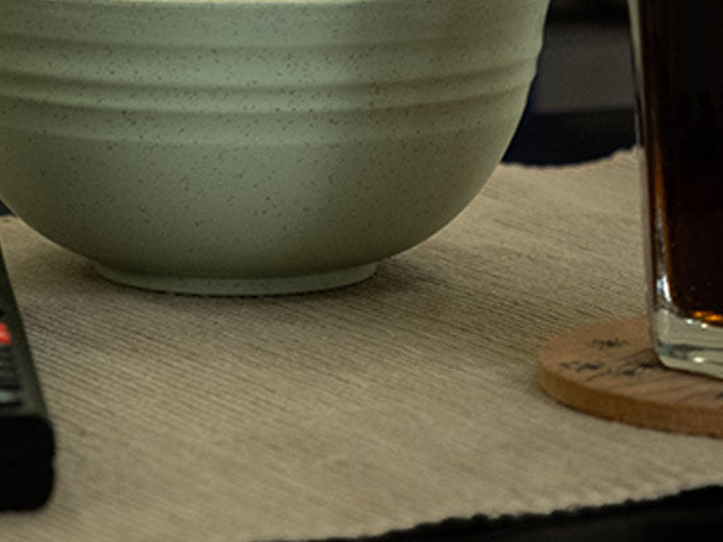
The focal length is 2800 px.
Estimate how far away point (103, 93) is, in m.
0.654
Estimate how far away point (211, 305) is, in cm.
66.2
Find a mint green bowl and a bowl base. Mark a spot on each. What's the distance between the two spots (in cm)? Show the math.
Mint green bowl: at (237, 121), depth ≈ 65.0 cm
Bowl base: at (237, 283), depth ≈ 66.9 cm
Difference across the image ≈ 3.9 cm
Depth difference = 66.9 − 65.0 = 1.9 cm
Total distance = √(difference across the image² + depth difference²) = √(3.9² + 1.9²) = 4.3 cm
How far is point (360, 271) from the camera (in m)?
0.682
